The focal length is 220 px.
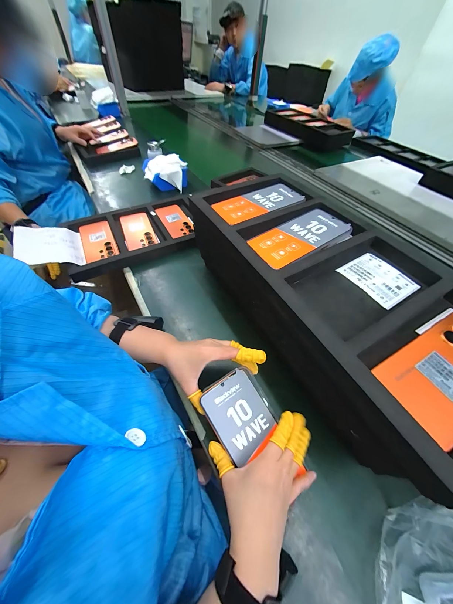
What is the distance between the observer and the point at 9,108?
67.7 centimetres

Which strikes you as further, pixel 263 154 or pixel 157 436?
pixel 263 154

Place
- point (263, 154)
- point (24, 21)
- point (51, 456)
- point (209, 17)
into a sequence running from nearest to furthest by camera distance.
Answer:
point (51, 456) → point (24, 21) → point (263, 154) → point (209, 17)

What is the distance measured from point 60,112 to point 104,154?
88.8cm

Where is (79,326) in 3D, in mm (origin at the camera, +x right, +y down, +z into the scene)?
(-156, 26, 231)

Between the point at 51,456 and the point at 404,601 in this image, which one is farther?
the point at 404,601

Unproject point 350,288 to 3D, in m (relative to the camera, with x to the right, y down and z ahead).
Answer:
(0.168, -0.018, 0.295)

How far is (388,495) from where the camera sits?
0.293 meters

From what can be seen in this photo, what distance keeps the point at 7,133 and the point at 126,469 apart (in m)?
0.992

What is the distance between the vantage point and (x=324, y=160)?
3.475 feet

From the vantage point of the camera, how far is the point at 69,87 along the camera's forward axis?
4.561 ft

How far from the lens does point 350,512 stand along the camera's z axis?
11.29 inches

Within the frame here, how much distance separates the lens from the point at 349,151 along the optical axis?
1182 millimetres

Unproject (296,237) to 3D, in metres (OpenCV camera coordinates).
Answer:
(0.112, -0.103, 0.348)

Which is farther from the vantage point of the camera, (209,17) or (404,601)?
(209,17)

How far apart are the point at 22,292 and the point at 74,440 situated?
133mm

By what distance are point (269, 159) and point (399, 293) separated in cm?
106.5

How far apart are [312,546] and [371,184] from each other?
3.618ft

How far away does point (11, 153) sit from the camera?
2.231 feet

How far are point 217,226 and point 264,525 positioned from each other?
14.48 inches

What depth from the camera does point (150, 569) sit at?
16.2cm

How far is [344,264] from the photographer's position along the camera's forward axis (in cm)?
32.1

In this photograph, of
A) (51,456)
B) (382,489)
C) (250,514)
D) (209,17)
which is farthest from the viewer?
(209,17)
